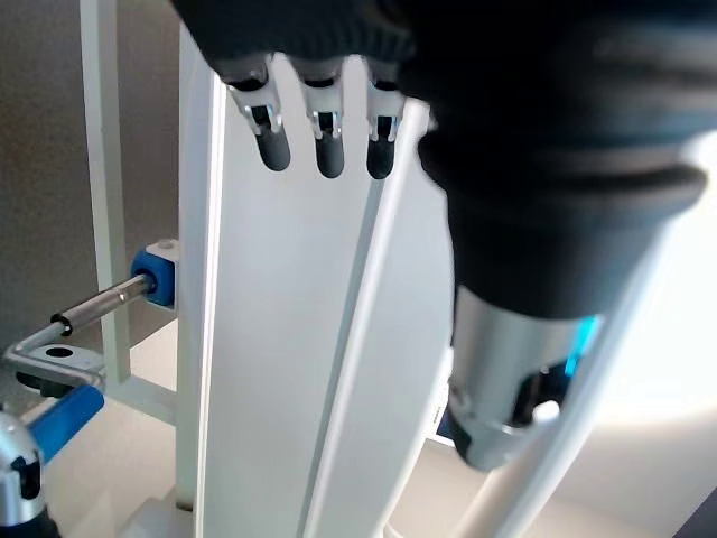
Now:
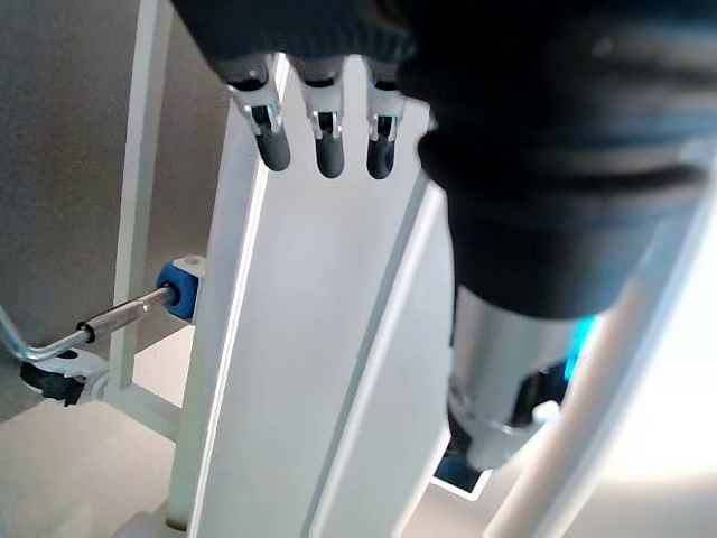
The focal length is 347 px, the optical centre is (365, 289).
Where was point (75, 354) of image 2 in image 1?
[69, 352]
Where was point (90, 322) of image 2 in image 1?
[65, 314]
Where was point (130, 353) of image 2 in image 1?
[124, 345]
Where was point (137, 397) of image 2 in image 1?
[136, 388]
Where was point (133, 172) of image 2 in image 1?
[98, 159]
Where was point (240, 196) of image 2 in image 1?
[200, 172]
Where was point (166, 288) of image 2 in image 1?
[141, 276]
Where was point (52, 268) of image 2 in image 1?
[32, 267]
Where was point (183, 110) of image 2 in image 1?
[145, 89]
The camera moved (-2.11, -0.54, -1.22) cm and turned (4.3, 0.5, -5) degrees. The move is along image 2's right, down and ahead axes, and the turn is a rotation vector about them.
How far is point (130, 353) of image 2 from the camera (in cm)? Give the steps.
Same point in image 1: (124, 345)
Lens distortion: small
With the camera's turn undone = (124, 345) rotated by (-4.3, -0.5, 5) degrees = (111, 351)
Parallax in x = 111 − 130 = -19 px
Pixels from centre = 111 − 365 = -254 px
Depth = (focal length × move right − pixels from centre × move ahead) ÷ parallax = (347 × (-2.11) − (-254) × (-1.22)) ÷ (-19) = (-732.17 − 309.88) ÷ (-19) = -1042.05 ÷ (-19) = 54.8 cm
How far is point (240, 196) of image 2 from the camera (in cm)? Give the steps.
Same point in image 1: (200, 172)
Lens distortion: small
With the camera's turn undone = (200, 172) rotated by (-4.3, -0.5, 5) degrees = (210, 186)
Parallax in x = 210 − 240 = -30 px
Pixels from centre = 210 − 365 = -155 px
Depth = (focal length × move right − pixels from centre × move ahead) ÷ parallax = (347 × (-2.11) − (-155) × (-1.22)) ÷ (-30) = (-732.17 − 189.1) ÷ (-30) = -921.27 ÷ (-30) = 30.7 cm
